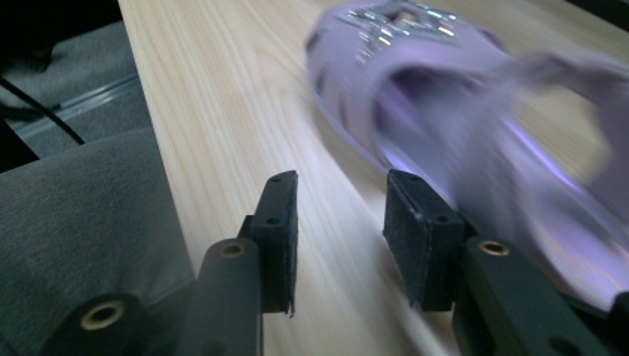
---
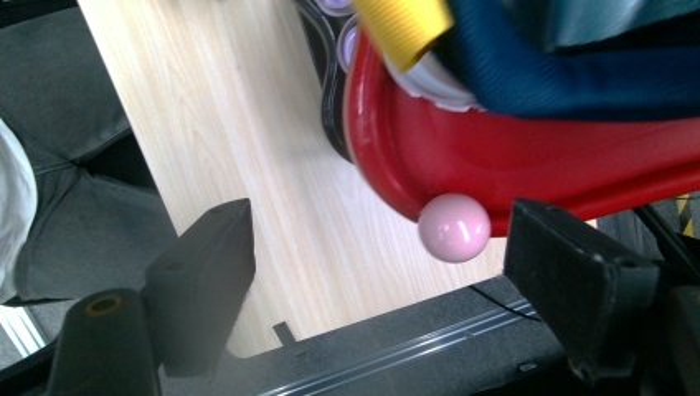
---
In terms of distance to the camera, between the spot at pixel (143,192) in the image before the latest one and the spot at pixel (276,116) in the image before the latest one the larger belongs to the spot at pixel (143,192) in the image before the latest one.
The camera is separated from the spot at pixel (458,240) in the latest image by 149 mm.
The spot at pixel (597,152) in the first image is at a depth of 133 mm.
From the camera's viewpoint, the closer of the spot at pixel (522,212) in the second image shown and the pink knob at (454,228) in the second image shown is the spot at pixel (522,212) in the second image shown.
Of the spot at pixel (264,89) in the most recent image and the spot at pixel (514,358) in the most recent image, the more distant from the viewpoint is the spot at pixel (514,358) in the most recent image.
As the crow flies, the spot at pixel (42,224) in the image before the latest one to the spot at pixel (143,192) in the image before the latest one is 78 mm.
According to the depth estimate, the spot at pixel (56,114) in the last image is 526 mm from the camera.
